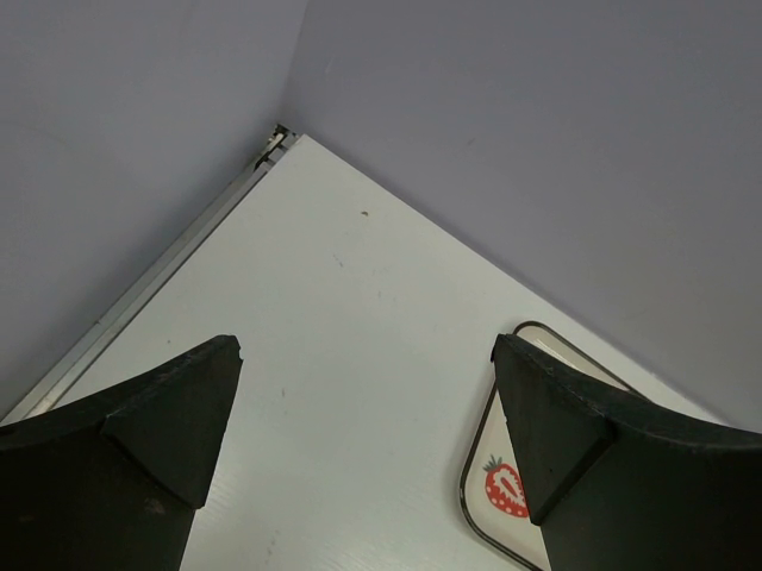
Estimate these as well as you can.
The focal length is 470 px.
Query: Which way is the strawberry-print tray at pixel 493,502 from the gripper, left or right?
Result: right
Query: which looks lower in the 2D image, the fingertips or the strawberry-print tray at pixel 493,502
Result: the strawberry-print tray at pixel 493,502
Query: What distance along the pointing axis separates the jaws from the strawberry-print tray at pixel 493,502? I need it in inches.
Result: approx. 1.9 inches
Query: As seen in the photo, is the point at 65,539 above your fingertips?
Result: no
